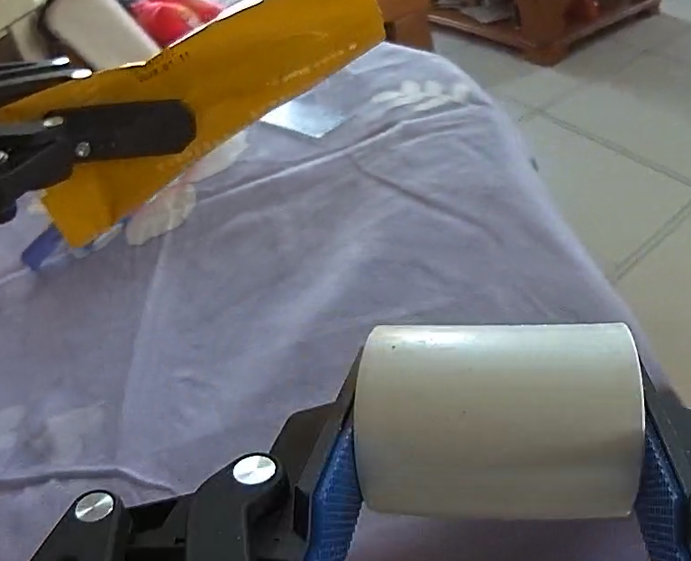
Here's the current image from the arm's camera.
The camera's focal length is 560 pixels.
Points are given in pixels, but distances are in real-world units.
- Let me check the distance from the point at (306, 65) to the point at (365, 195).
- About 131 mm apart.
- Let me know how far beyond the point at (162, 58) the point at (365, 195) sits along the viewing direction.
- Close to 129 mm.
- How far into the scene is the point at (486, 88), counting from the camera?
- Around 1751 mm.
